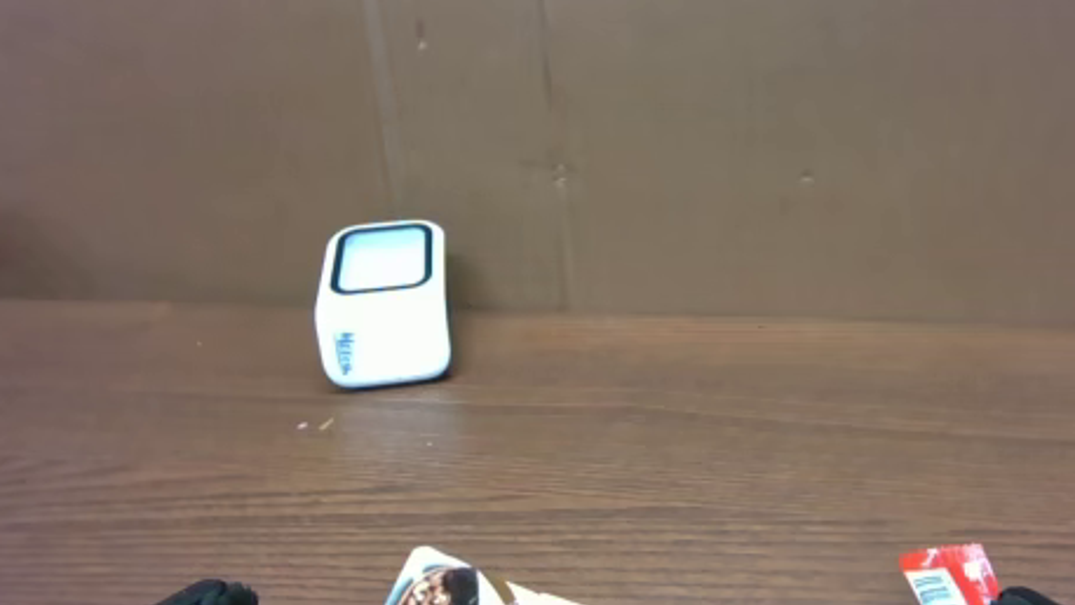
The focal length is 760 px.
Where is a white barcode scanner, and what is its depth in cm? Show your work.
Position in the image: (379, 310)
Opposite edges: (314, 308), (443, 301)
Apparent size = √((443 − 314)² + (308 − 301)²) = 129 px
Actual size ≈ 8.8 cm
Depth = focal length × actual size ÷ apparent size = 760 × 8.8 ÷ 129 = 51.8 cm
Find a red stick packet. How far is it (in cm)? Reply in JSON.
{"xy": [947, 570], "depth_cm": 29.7}
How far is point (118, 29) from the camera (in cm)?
62.9
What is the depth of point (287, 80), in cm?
61.7
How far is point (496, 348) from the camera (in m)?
0.595
